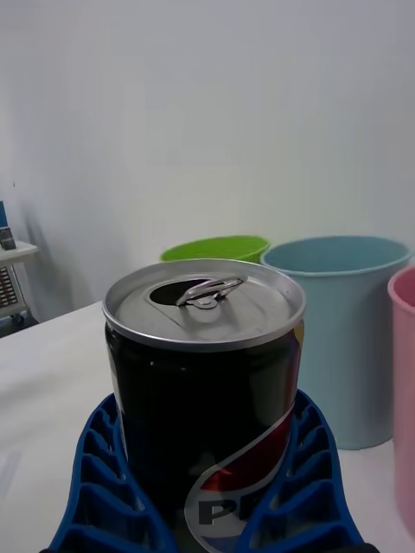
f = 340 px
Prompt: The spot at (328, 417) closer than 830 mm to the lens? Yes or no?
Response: yes

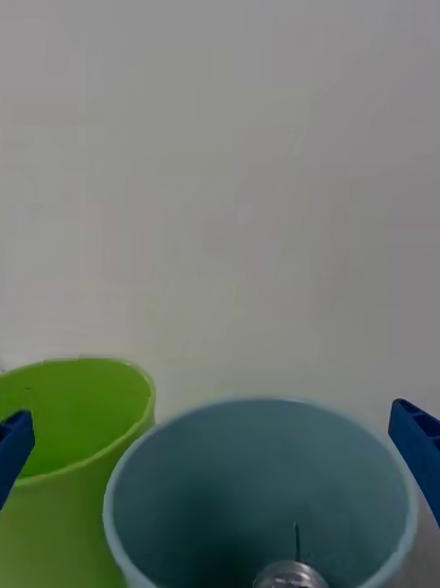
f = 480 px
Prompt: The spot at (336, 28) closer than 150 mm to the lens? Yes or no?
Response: no

